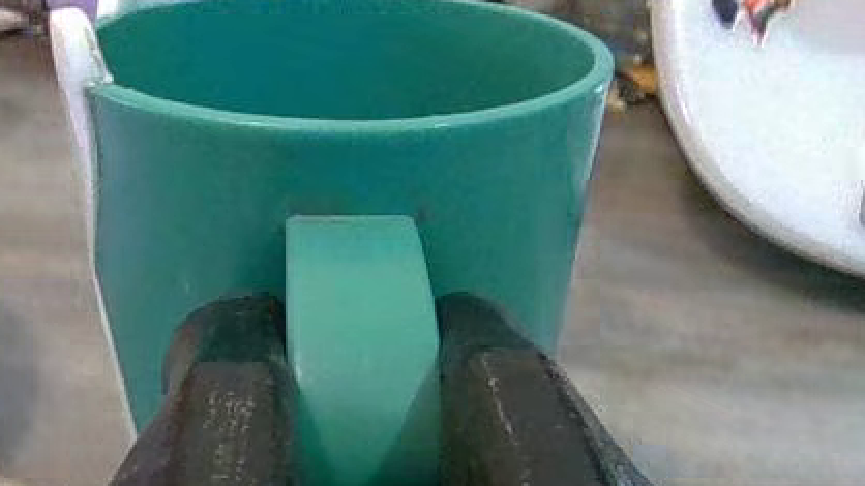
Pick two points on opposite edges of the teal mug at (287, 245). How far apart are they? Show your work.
Physical span ≈ 7.3 cm
Endpoints: (90, 206), (563, 300)
Span in pixels = √((563 - 90)² + (300 - 206)²) = 482 px
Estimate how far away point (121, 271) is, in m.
0.125
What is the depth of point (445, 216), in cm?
9.9
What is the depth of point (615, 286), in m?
0.287
